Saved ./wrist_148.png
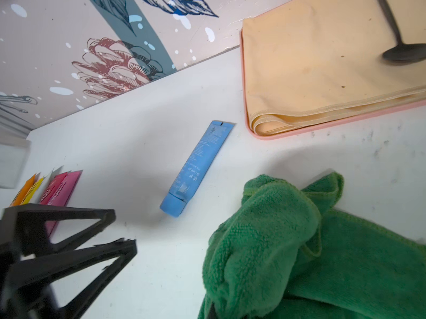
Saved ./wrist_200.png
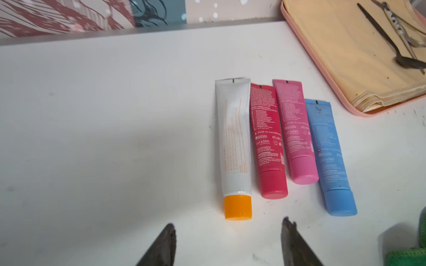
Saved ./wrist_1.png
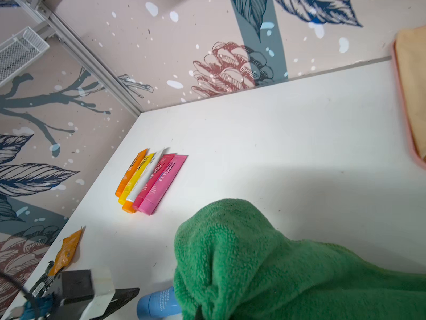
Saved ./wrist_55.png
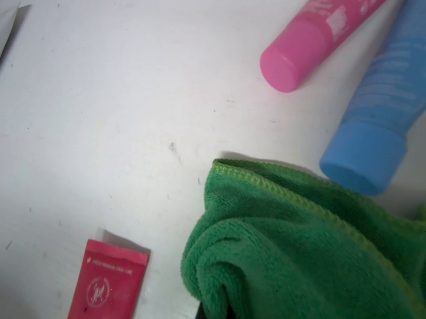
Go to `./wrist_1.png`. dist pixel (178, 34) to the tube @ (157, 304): 55 cm
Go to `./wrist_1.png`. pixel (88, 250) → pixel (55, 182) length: 31 cm
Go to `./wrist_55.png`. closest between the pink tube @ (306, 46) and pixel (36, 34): the pink tube @ (306, 46)
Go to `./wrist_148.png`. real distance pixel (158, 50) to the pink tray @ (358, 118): 43 cm
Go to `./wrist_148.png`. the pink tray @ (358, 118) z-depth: 19 cm
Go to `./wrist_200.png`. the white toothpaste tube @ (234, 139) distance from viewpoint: 21 cm
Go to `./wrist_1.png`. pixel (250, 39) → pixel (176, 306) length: 50 cm
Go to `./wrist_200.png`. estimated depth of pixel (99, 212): 19 cm
